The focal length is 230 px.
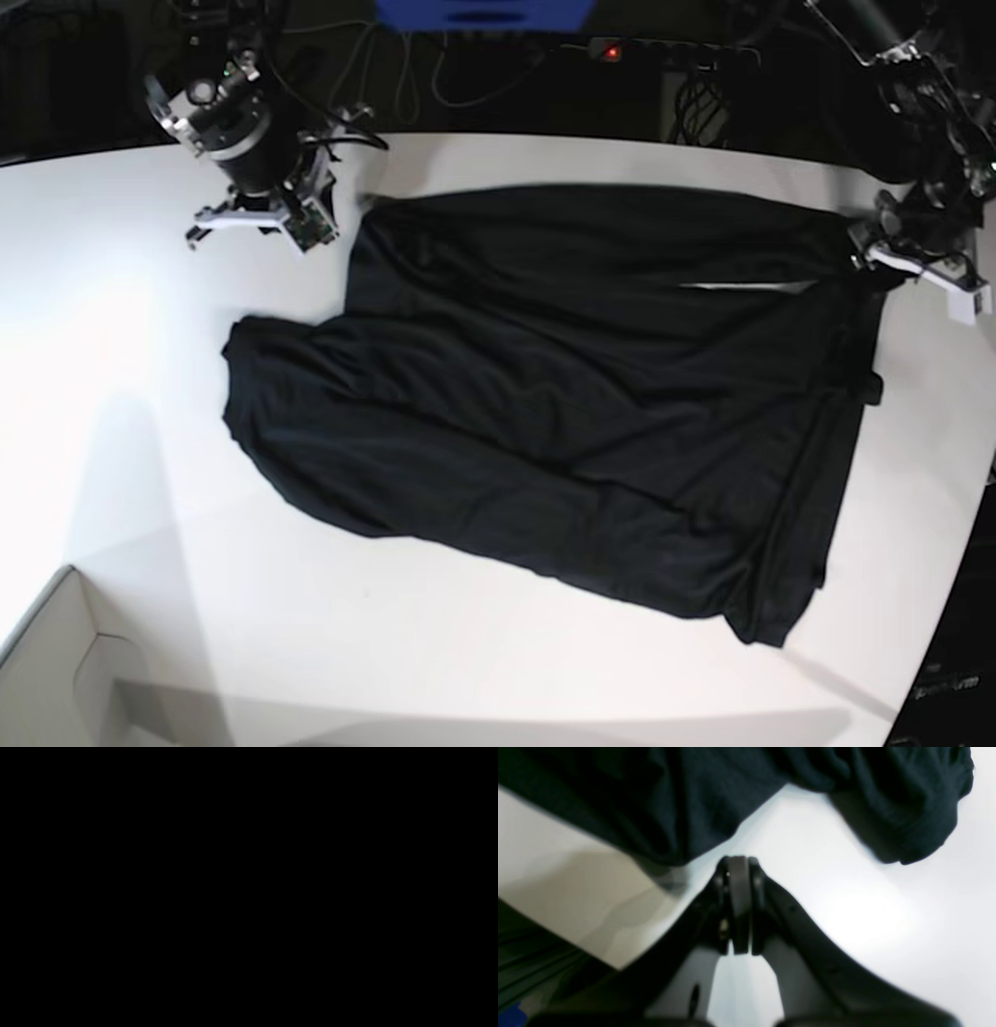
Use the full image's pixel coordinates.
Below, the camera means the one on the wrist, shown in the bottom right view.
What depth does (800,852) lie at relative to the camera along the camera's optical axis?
0.161 m

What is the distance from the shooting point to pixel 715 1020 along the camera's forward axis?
5.63 inches

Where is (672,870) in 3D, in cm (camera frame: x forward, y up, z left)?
(14.3, 1.0, 4.6)

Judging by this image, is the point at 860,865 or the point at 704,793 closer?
the point at 704,793

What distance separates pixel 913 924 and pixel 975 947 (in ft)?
0.226

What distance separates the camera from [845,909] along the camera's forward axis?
16.7cm

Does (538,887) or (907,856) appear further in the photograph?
(907,856)

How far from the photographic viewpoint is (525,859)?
0.127 meters

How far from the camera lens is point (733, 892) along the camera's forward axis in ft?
0.310

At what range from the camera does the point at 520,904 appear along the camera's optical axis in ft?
0.411

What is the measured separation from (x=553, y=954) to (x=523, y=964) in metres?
0.044

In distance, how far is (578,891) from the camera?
0.432ft

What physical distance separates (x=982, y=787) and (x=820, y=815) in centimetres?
16.0

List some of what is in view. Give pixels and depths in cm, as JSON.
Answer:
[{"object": "cloth", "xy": [665, 801], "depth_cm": 13.1}]

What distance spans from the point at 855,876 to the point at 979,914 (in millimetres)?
126

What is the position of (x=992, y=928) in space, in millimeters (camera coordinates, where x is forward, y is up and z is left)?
(199, -36, -215)

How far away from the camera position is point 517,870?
126mm
